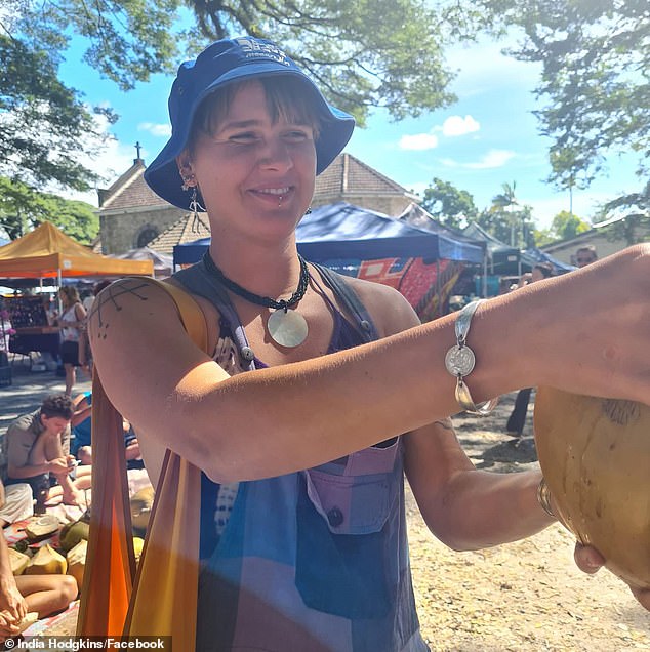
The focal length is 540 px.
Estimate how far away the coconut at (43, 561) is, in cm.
334.2
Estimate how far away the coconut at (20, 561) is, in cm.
332.2
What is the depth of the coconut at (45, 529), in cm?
391.2
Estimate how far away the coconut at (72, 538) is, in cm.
369.9
